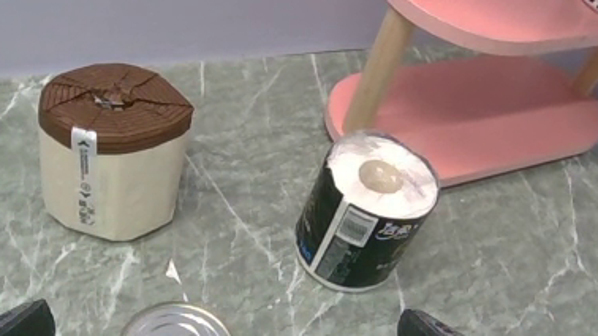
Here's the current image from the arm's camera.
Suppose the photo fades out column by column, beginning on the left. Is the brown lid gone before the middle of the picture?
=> yes
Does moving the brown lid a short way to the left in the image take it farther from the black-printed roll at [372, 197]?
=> yes
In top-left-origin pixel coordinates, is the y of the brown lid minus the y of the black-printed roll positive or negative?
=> negative
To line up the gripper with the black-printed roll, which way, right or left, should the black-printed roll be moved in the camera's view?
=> left
